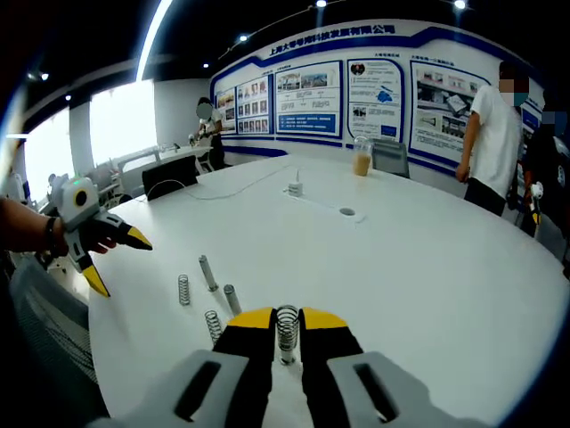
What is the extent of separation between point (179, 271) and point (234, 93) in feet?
13.592

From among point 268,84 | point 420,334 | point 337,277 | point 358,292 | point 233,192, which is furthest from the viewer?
point 268,84

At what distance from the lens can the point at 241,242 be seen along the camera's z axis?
34.6cm

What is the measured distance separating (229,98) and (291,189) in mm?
4067

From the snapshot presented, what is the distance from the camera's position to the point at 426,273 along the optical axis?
0.254 meters

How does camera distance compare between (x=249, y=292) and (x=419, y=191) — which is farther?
(x=419, y=191)

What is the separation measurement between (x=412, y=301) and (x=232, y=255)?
30.3cm

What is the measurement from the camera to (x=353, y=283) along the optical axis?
253mm

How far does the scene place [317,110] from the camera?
2.213 meters

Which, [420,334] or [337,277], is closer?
[420,334]

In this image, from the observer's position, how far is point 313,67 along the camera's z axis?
192.2 centimetres

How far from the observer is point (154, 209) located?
0.486 m

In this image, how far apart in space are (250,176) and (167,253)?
0.517 metres

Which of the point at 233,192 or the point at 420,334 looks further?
the point at 233,192

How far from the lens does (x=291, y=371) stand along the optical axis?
145mm

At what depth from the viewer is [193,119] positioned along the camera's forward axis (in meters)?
3.804

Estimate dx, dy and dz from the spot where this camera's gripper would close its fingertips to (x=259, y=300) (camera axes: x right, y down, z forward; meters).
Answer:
(-0.042, 0.046, 0.107)

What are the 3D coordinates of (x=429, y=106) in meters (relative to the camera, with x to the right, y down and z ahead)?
(1.449, -1.157, 1.241)

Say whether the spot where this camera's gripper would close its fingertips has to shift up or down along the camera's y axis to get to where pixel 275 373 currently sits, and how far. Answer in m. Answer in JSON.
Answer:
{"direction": "down", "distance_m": 0.094}

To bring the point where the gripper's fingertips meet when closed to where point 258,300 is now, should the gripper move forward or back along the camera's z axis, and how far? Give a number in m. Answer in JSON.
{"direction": "forward", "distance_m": 0.105}

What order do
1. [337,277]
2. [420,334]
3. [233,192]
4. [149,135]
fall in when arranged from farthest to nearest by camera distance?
1. [149,135]
2. [233,192]
3. [337,277]
4. [420,334]

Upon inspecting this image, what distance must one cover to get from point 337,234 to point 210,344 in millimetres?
302

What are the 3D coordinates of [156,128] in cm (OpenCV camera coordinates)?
(-306.3, -210.3, 317.5)

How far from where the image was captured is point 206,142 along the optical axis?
2.285 metres

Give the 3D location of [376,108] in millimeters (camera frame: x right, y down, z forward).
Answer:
(992, -1253, 1676)

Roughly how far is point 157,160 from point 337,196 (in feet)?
5.705

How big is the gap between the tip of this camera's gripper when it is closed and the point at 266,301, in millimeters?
118
